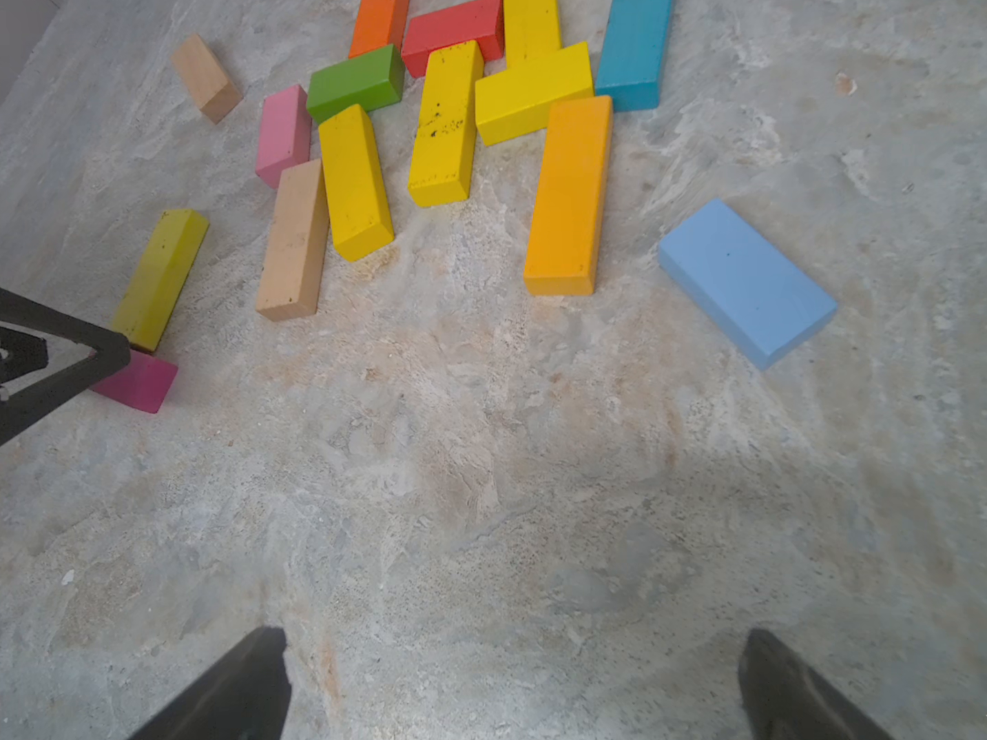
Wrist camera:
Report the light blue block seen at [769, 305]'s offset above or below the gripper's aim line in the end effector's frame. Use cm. 3.7 cm up.
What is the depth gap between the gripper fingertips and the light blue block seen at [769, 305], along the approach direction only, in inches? About 3.9 in.
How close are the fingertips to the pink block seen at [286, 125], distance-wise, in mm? About 325 mm.
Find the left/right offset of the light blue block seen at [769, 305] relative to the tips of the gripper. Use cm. 9.2 cm right.
